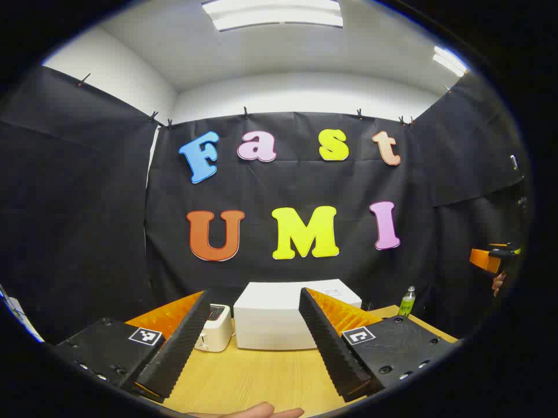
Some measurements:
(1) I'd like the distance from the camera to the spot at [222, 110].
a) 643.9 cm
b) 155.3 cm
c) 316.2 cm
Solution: b)
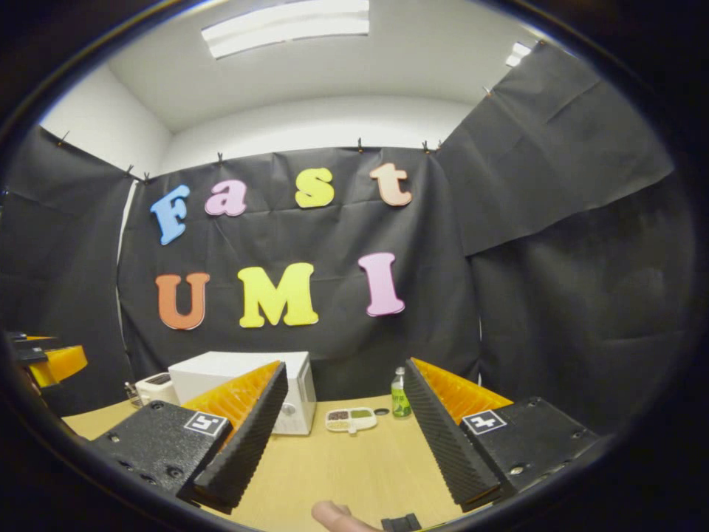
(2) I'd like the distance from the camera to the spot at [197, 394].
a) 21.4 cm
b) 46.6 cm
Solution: b)
